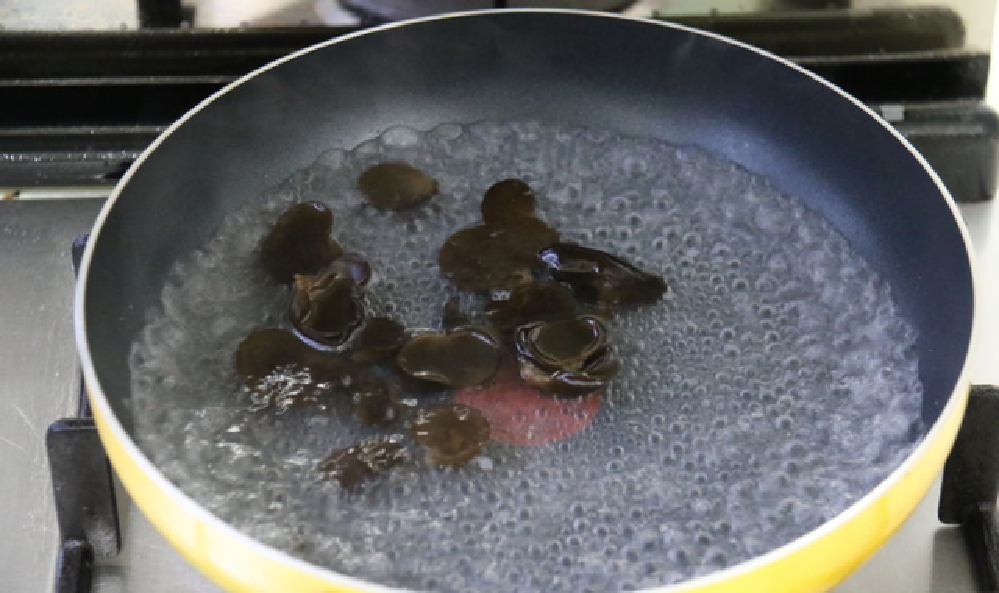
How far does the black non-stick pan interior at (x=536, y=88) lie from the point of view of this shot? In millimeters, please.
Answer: Depth: 636 millimeters.
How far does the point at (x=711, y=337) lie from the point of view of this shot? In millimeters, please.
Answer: Depth: 556 millimeters.
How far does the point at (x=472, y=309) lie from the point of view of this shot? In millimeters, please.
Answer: Depth: 560 millimeters.
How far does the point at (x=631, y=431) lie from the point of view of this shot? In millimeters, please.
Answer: Depth: 531 millimeters.
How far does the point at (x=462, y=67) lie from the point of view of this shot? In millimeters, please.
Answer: Depth: 632 millimeters.
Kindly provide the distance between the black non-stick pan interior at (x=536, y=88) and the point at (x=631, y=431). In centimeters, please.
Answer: 15.6 centimeters
